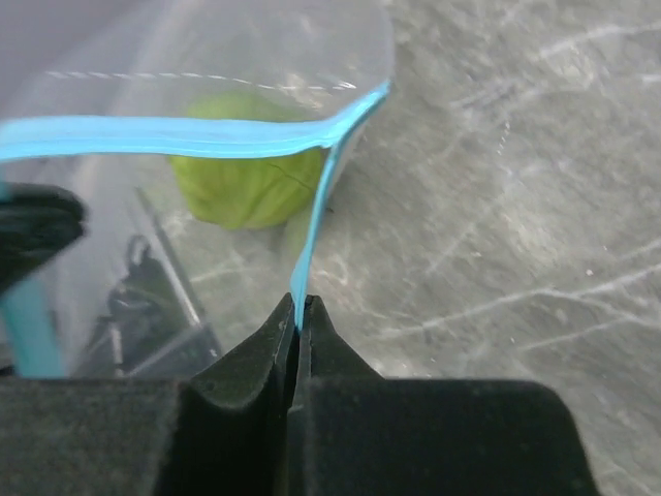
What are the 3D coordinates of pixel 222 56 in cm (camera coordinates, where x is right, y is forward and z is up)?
(-9.7, 39.7, 17.2)

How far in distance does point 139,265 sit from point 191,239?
0.061m

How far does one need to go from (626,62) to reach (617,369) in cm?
17.4

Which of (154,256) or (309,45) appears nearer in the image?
(309,45)

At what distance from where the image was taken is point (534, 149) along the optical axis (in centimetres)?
27.6

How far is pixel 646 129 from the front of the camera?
0.252m

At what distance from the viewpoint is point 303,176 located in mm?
298

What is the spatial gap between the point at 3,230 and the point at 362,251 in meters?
0.229

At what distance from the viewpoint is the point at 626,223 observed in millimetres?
252

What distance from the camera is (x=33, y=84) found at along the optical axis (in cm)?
41.6

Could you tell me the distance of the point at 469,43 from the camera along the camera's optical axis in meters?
0.300

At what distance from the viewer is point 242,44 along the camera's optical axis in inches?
15.29

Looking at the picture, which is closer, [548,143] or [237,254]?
[548,143]

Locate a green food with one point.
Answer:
(246, 191)

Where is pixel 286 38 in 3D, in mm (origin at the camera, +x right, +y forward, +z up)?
(-37, 367, 173)

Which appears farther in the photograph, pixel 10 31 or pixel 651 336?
pixel 10 31

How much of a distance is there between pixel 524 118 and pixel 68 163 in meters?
0.439

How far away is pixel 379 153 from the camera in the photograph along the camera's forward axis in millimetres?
321
